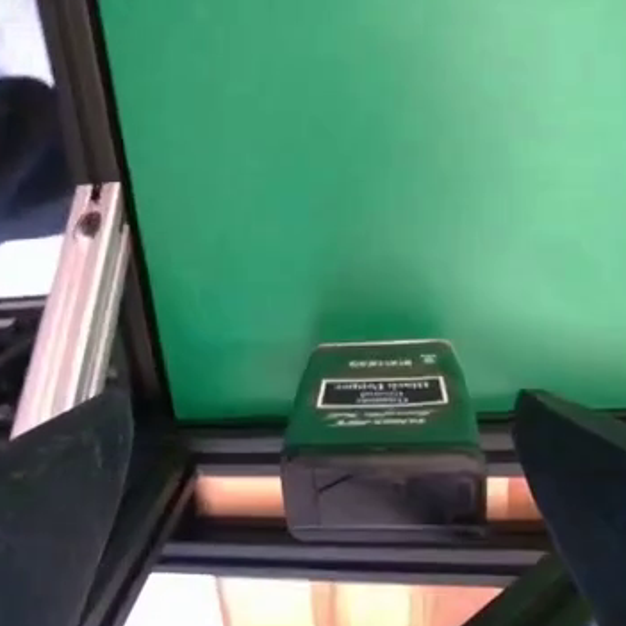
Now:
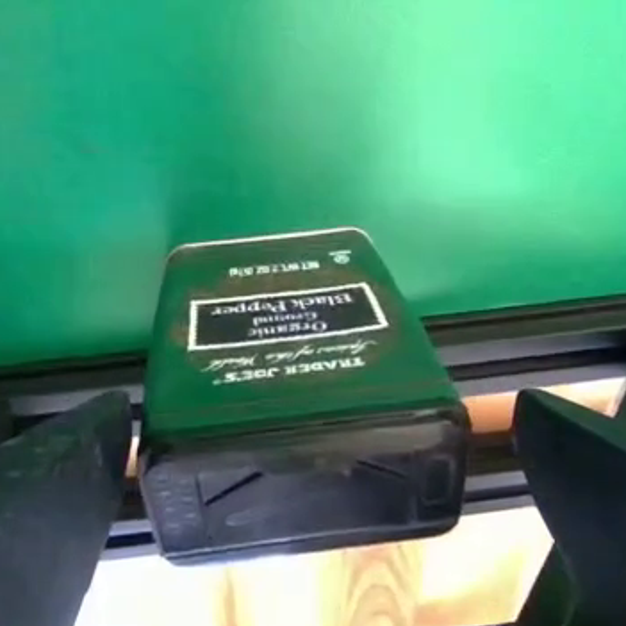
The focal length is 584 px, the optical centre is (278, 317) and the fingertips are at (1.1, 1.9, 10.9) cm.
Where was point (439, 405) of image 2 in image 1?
[465, 446]
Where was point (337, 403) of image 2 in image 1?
[401, 439]
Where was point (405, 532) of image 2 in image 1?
[444, 530]
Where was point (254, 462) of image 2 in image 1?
[347, 468]
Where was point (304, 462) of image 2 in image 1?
[377, 472]
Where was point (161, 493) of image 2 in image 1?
[287, 480]
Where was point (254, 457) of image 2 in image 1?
[347, 464]
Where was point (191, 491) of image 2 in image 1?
[309, 482]
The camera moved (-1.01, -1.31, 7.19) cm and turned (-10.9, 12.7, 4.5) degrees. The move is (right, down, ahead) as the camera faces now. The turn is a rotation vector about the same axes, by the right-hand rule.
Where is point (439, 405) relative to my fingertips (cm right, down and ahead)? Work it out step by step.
Same point in image 1: (465, 446)
Lens distortion: small
Corrected for the turn = (465, 446) rotated by (10.9, -12.7, -4.5) degrees = (332, 320)
Parallax in x = 332 - 439 = -107 px
Pixels from centre = 332 - 278 = 54 px
Depth = (focal length * move right - pixels from centre * move ahead) / parallax = (584 * (-1.01) - 54 * 7.19) / (-107) = (-589.84 - 388.26) / (-107) = -978.1 / (-107) = 9.1 cm
Right of the camera = (x - centre x) * depth / focal length = (439 - 278) * 9.1 / 584 = 2.5 cm
Down from the camera = (y - centre y) * depth / focal length = (405 - 317) * 9.1 / 584 = 1.4 cm
Offset = (right, down, depth) - fingertips = (2.5, 1.4, 9.1) - (1.1, 1.9, 10.9) = (1.4, -0.5, -1.8) cm
Would closing now pinch that exact spot? maybe
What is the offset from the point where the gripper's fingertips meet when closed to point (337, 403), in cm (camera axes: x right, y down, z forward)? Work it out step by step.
Same point in image 1: (401, 439)
Lens distortion: small
Corrected for the turn = (401, 439) rotated by (10.9, -12.7, -4.5) degrees = (273, 320)
Parallax in y = 320 - 403 = -83 px
Pixels from centre = 320 - 317 = 3 px
Depth = (focal length * move down - pixels from centre * move ahead) / parallax = (584 * (-1.31) - 3 * 7.19) / (-83) = (-765.04 - 21.57) / (-83) = -786.61 / (-83) = 9.5 cm
Right of the camera = (x - centre x) * depth / focal length = (337 - 278) * 9.5 / 584 = 1.0 cm
Down from the camera = (y - centre y) * depth / focal length = (403 - 317) * 9.5 / 584 = 1.4 cm
Offset = (right, down, depth) - fingertips = (1.0, 1.4, 9.5) - (1.1, 1.9, 10.9) = (-0.1, -0.5, -1.4) cm
Would closing now pinch that exact spot? yes
